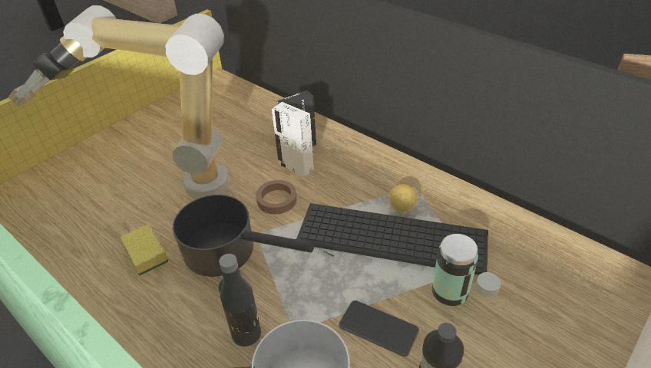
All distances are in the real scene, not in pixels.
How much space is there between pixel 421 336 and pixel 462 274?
5.98 inches

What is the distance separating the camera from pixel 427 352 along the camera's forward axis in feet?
2.856

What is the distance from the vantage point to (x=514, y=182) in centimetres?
136.2

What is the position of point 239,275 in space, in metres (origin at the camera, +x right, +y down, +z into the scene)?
(-0.153, 0.162, 0.911)

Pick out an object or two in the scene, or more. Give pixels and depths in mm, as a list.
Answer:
- box (293, 139): 1324 mm
- pot (219, 229): 1254 mm
- jar (454, 269): 989 mm
- block (23, 100): 1277 mm

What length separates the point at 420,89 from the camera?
1.402 m

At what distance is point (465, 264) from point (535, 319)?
20.8 centimetres

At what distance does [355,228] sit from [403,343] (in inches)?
12.12

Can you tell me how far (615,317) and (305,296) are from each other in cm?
63.3

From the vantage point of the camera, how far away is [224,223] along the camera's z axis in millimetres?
1269

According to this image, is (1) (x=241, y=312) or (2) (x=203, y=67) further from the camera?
(2) (x=203, y=67)

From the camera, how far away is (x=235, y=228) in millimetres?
1254

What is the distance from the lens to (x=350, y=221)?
1.243 m

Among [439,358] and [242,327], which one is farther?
[242,327]

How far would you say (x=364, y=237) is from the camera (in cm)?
120.1

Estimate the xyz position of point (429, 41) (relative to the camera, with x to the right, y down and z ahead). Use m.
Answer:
(0.262, -0.359, 1.299)

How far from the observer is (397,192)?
1.241 m

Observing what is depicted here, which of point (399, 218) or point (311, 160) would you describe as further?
point (311, 160)
